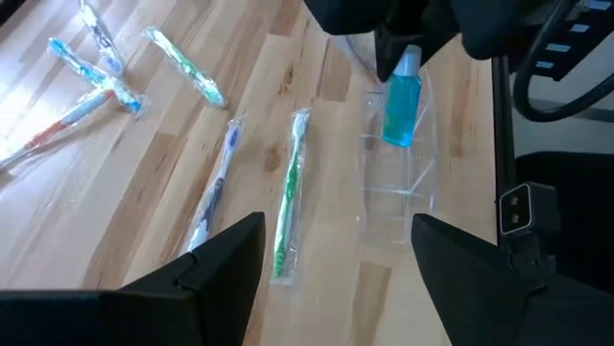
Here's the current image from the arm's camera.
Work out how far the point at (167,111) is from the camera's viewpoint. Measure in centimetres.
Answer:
approx. 39.9 centimetres
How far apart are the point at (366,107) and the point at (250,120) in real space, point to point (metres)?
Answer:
approx. 0.149 metres
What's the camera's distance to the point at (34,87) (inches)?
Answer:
approx. 16.5 inches
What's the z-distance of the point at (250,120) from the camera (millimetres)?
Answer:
approx. 391 millimetres
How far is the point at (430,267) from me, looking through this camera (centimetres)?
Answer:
approx. 9.3 centimetres
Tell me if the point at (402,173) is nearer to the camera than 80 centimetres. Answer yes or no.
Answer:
yes
